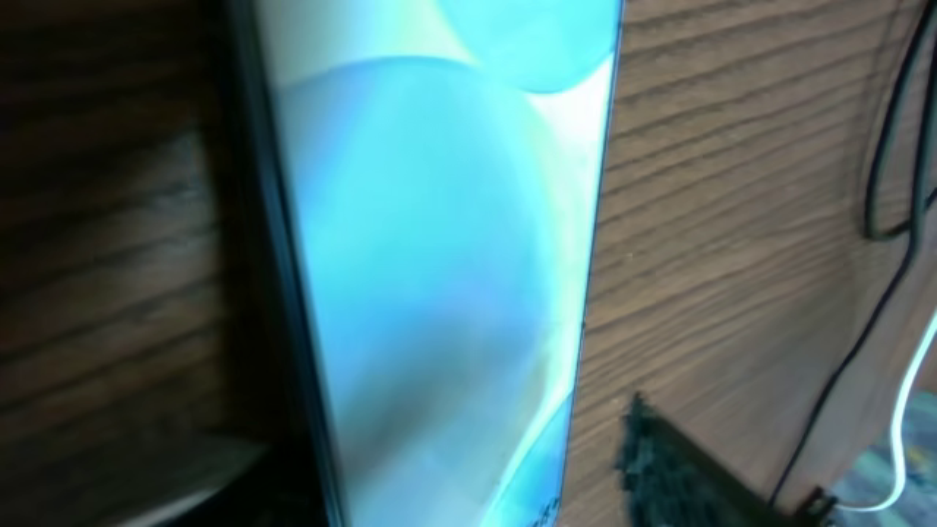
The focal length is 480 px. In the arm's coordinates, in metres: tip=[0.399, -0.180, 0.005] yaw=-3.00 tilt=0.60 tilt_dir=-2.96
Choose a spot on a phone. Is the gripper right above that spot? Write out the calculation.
Phone: at (425, 107)
Spot straight below the gripper: (447, 413)
Offset right in the image ≈ -0.003 m
Offset up in the image ≈ 0.062 m
Image right, in the arm's axes = (cos(yaw), sin(yaw)) = (cos(-3.00), sin(-3.00)) = (-0.990, -0.141)
Image up, in the arm's axes = (-sin(yaw), cos(yaw)) = (0.141, -0.990)
Move = offset right × image right + offset up × image up = -0.003 × (-0.990, -0.141) + 0.062 × (0.141, -0.990) = (0.012, -0.061) m
New position = tip + move = (0.399, -0.180) + (0.012, -0.061) = (0.411, -0.241) m
Length of the move = √(0.012² + (-0.061)²) = 0.062 m
Lined up (within 0.02 m)? 0.062 ≥ 0.02, so no
